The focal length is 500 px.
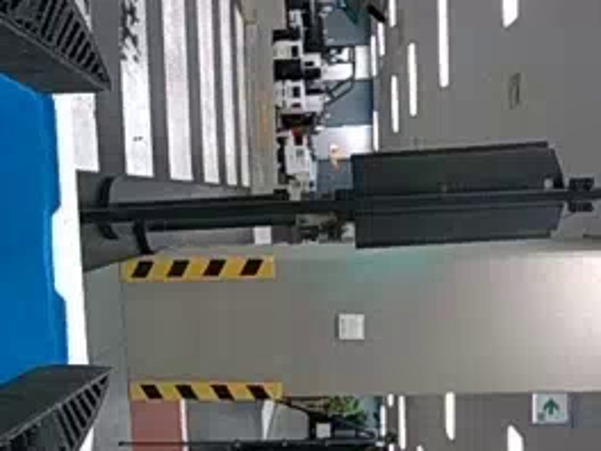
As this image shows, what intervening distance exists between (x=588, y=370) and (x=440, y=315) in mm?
765

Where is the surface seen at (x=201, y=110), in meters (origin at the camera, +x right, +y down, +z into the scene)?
(-0.867, -1.006, 4.303)

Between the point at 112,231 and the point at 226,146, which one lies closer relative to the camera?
the point at 112,231

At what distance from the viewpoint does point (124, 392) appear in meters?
2.512

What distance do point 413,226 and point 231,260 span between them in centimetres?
105.9

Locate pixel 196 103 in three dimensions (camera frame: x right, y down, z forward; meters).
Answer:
(-0.873, -1.026, 4.140)

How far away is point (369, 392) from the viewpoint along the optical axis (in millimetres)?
2496

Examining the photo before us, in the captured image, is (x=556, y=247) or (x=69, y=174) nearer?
(x=69, y=174)

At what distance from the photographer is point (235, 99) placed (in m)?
6.045

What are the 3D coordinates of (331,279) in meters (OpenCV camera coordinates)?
(0.152, 0.267, 2.478)

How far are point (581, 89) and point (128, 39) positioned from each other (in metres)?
2.860

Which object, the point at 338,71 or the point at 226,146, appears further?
the point at 338,71

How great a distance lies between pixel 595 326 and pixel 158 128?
8.926 feet

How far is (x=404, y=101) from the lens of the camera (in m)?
8.570

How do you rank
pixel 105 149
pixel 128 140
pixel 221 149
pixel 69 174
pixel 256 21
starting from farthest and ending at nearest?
1. pixel 256 21
2. pixel 221 149
3. pixel 128 140
4. pixel 105 149
5. pixel 69 174

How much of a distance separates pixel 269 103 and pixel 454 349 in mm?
6309

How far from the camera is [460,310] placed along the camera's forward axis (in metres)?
2.452

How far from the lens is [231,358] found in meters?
2.520

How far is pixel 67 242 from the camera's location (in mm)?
614

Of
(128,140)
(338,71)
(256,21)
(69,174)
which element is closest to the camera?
(69,174)

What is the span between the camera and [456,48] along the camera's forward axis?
6259mm

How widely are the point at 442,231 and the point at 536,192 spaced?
33.1 cm

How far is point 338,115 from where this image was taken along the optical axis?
9.597 meters
